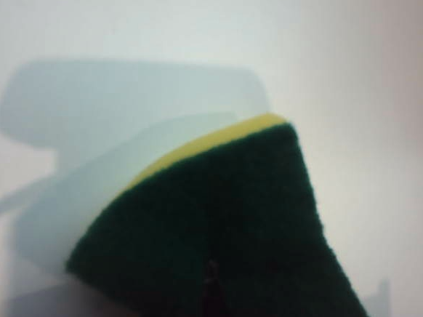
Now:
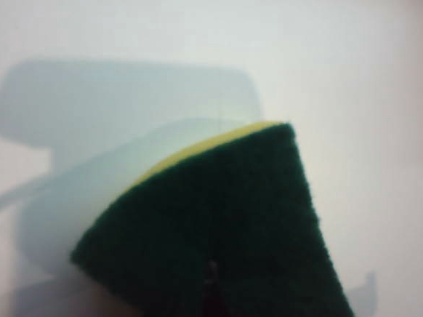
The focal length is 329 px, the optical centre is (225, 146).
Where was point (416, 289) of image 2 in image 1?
out of view
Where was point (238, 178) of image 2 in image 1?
moved
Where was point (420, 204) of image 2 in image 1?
out of view
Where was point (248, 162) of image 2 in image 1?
moved
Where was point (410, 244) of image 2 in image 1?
out of view
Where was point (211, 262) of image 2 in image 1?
on the gripper
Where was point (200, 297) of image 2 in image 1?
on the gripper
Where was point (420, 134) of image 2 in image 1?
out of view
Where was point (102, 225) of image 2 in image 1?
on the gripper
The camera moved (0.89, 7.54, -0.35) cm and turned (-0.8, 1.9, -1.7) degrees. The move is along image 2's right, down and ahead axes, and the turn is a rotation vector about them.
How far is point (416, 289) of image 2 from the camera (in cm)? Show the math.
Same point in image 1: out of view, so can't triangulate
Estimated depth ≈ 16.2 cm
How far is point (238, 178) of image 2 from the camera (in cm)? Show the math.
Same point in image 1: it moved, so can't triangulate
Estimated depth ≈ 9.0 cm
